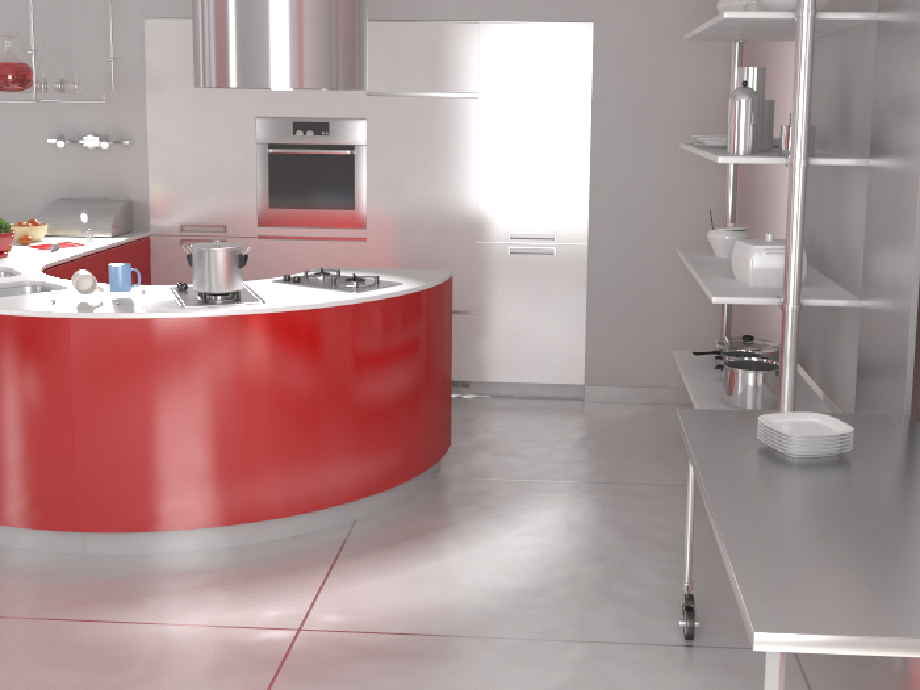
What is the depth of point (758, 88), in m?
4.505
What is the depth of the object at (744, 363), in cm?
512.4
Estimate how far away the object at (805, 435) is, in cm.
320.1
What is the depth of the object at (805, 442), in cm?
320.2
